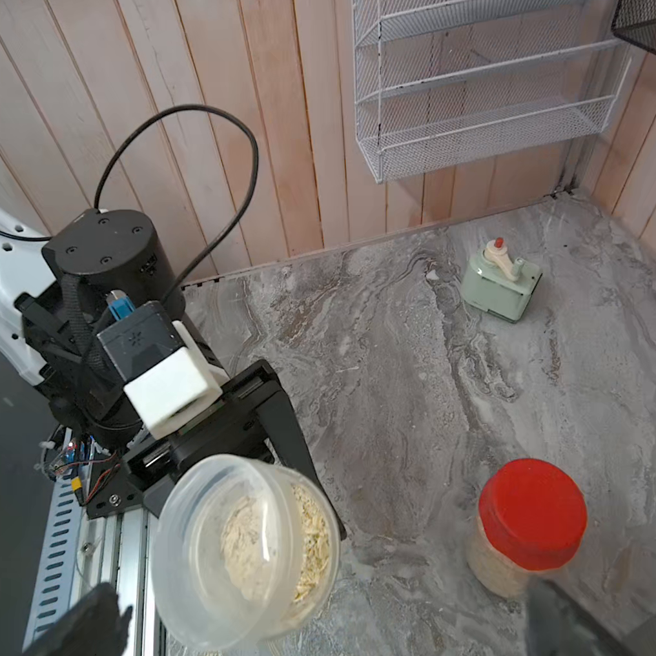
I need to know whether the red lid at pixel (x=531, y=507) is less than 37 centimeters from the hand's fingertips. yes
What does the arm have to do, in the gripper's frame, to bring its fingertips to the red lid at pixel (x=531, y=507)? right by 14.4 centimeters, down by 13.8 centimeters, forward by 17.3 centimeters
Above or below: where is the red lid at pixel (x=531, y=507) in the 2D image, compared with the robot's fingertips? above
